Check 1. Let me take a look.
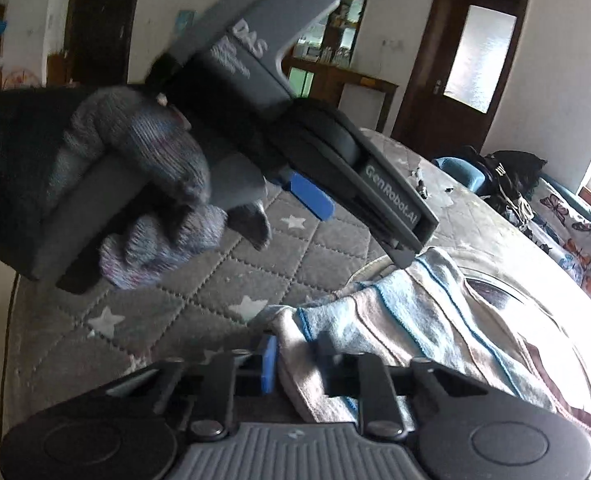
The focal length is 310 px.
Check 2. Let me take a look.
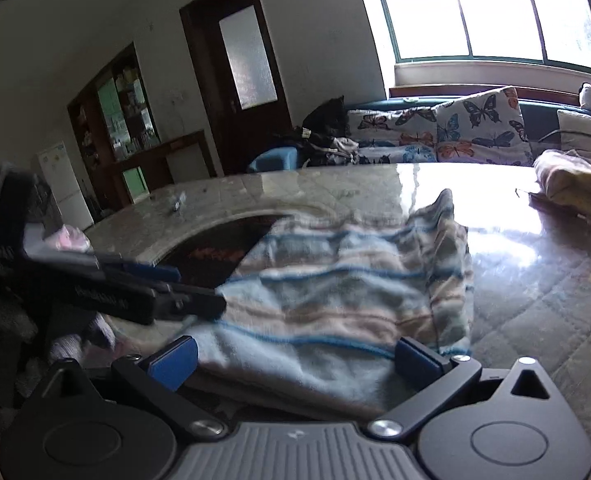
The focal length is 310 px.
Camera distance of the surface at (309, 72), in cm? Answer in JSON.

{"answer_cm": 202}

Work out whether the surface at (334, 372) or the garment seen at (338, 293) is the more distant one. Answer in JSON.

{"answer": "garment seen at (338, 293)"}

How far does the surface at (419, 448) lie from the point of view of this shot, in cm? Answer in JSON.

{"answer_cm": 4}

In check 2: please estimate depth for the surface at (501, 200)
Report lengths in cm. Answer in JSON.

{"answer_cm": 33}

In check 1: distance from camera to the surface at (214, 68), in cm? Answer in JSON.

{"answer_cm": 9}

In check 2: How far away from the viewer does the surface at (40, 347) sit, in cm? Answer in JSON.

{"answer_cm": 15}

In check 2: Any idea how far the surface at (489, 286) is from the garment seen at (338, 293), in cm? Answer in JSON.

{"answer_cm": 13}

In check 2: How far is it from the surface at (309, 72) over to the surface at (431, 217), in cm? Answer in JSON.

{"answer_cm": 217}

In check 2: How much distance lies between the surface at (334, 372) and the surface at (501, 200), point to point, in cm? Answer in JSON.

{"answer_cm": 33}

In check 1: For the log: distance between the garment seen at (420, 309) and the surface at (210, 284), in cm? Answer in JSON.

{"answer_cm": 15}

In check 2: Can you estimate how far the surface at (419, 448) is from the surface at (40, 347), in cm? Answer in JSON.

{"answer_cm": 23}

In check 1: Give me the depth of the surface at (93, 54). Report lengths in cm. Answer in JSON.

{"answer_cm": 309}

